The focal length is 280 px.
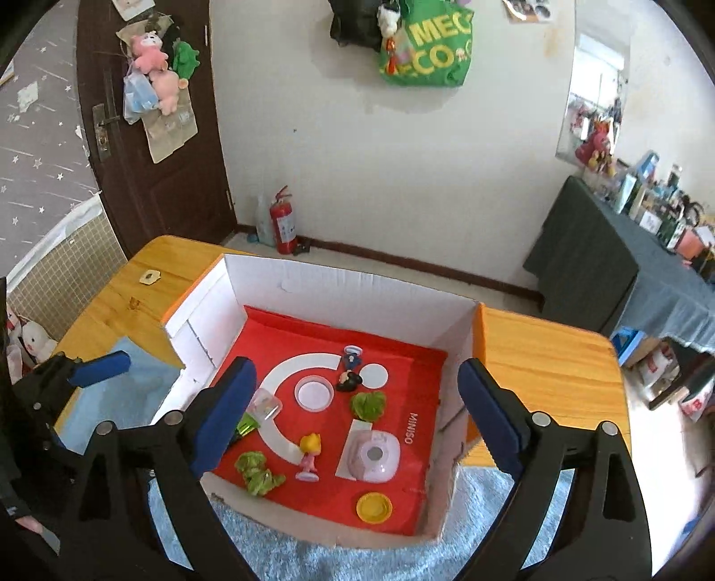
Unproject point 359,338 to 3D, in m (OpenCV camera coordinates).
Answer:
(0.006, 0.050, 0.318)

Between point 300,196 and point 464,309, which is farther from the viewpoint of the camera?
point 300,196

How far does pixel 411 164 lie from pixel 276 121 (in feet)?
2.09

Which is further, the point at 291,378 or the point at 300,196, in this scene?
the point at 300,196

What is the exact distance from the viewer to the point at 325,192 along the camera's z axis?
4.004 ft

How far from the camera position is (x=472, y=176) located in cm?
96.8

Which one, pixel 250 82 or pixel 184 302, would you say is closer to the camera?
pixel 184 302

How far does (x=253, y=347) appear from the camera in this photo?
0.32 m

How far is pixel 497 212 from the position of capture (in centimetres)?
103.0

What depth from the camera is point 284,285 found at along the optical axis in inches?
11.32

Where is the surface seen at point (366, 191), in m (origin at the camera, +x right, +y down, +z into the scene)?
(0.052, -0.463, 1.160)

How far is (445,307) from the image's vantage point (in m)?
0.26

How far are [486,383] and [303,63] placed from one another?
1.25m

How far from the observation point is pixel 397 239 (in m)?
1.29

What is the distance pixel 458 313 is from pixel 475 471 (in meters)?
0.16

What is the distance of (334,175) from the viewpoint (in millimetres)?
1150

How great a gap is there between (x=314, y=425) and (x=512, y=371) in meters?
0.25
